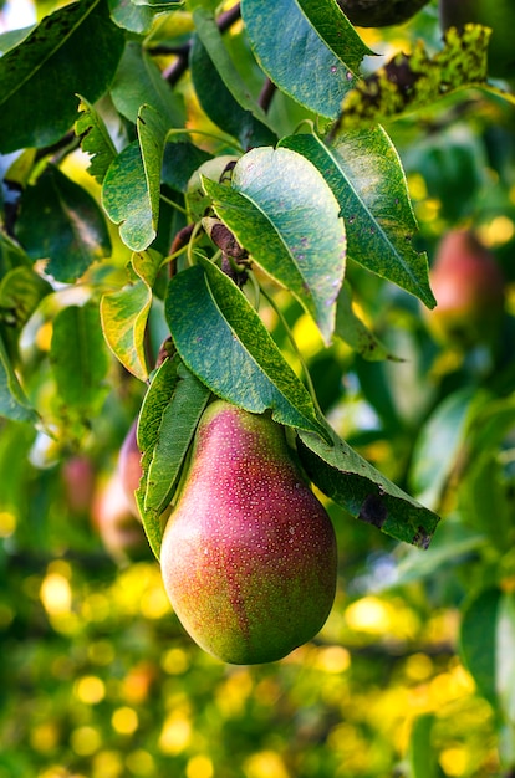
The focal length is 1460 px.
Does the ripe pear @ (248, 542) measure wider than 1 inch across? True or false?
true
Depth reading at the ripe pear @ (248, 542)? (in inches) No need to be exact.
Roughly 21 inches from the viewpoint.
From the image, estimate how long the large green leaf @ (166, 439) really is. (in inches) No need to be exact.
3 inches, roughly.
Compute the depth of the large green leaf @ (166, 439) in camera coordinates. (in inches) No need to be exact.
About 22 inches.
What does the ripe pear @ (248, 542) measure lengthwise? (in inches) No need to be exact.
around 4 inches
